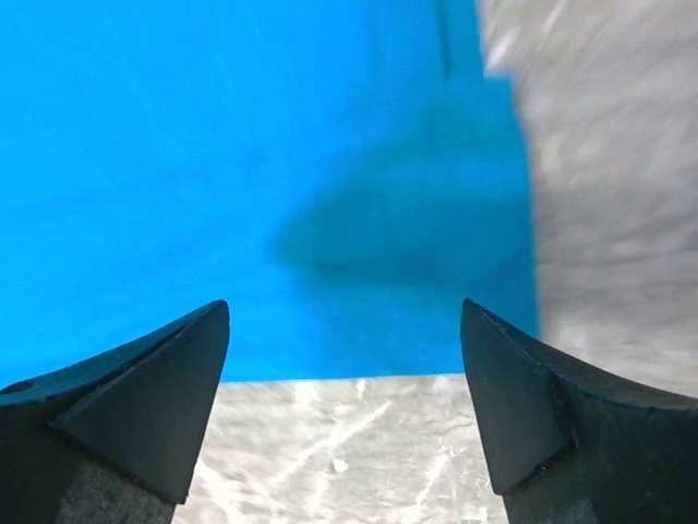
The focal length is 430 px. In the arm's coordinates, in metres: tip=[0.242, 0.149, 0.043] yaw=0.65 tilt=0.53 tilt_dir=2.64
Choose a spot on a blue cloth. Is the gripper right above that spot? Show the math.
Blue cloth: at (311, 164)
Spot straight below the gripper: (362, 277)
Gap right in the image ≈ -0.019 m
Gap up in the image ≈ 0.046 m
Image right, in the arm's axes = (cos(yaw), sin(yaw)) = (cos(0.65), sin(0.65)) = (0.796, 0.605)
Image up, in the arm's axes = (-sin(yaw), cos(yaw)) = (-0.605, 0.796)
Move = gap right * image right + gap up * image up = -0.019 * (0.796, 0.605) + 0.046 * (-0.605, 0.796) = (-0.043, 0.025) m
Target = tip + move = (0.242, 0.149) + (-0.043, 0.025) = (0.199, 0.174) m
Length of the move = sqrt((-0.043)^2 + 0.025^2) = 0.050 m
Lined up (within 0.02 m)? 0.050 >= 0.02, so no
